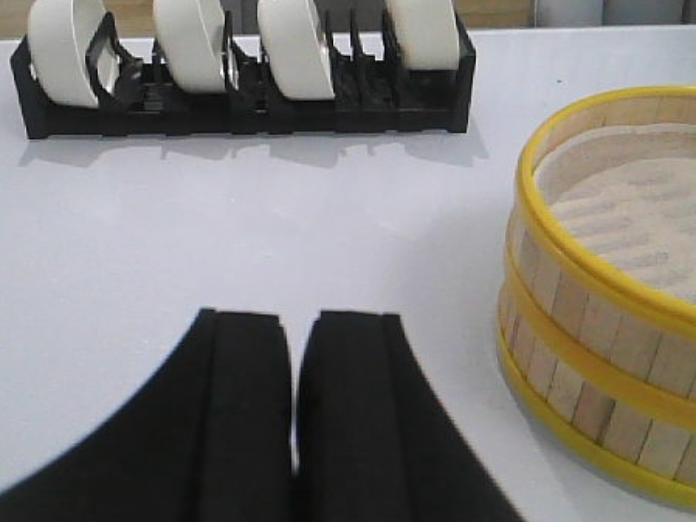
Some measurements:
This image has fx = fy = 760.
1. What depth would a depth sensor at the camera report for the surface at (535,329)? I need it in metres. Round it.
About 0.43 meters from the camera.
2. What depth would a depth sensor at the camera report for the surface at (671,195)? I need it in metres. Round it.
About 0.45 meters from the camera.
3. What depth would a depth sensor at the camera report for the surface at (478,339)? I need it in metres. Round it.
About 0.50 meters from the camera.
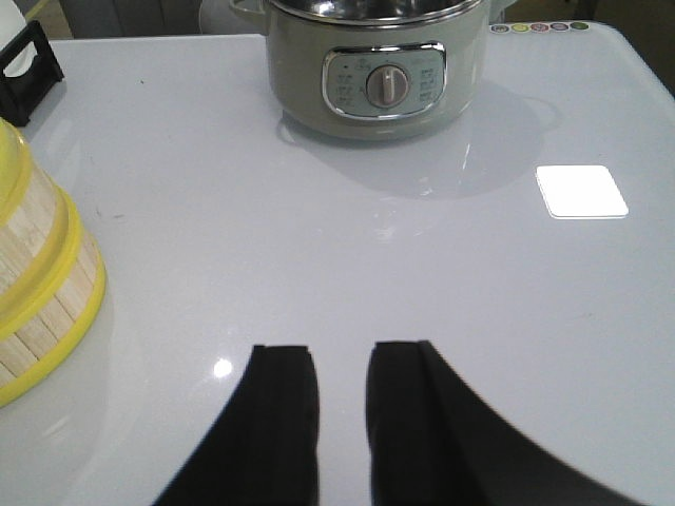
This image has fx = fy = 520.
4. What depth would a depth sensor at the camera report for the surface at (44,432)? I need it in metres. Round it.
About 0.36 meters from the camera.
5. What depth would a depth sensor at the camera report for the surface at (66,343)? I need it in metres. Round it.
About 0.40 meters from the camera.
6. What depth would a depth sensor at the camera report for the surface at (516,463)? I need it in metres. Round it.
About 0.07 meters from the camera.
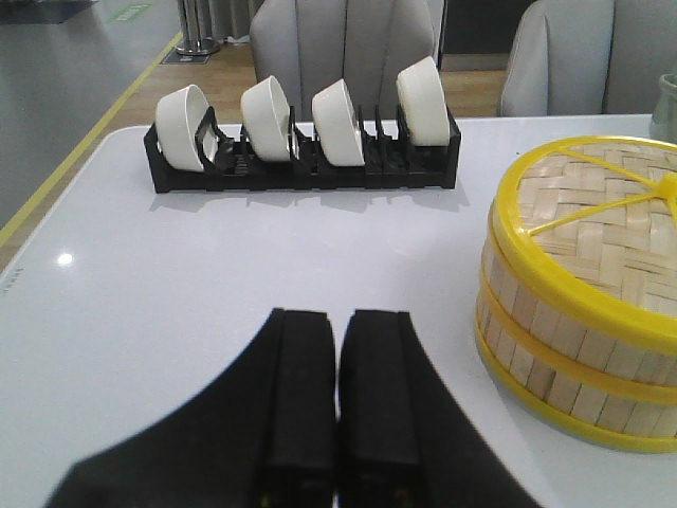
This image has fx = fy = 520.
7. What depth would a depth sensor at the camera report for the surface at (619,104)? I need it in metres. Round it.
About 1.02 meters from the camera.
8. What depth would a depth sensor at the camera report for the surface at (241,274)? I need it in metres. Round it.
About 0.56 meters from the camera.
9. What depth would a depth sensor at the camera report for the surface at (286,273)? I need it in metres. Round it.
About 0.56 meters from the camera.
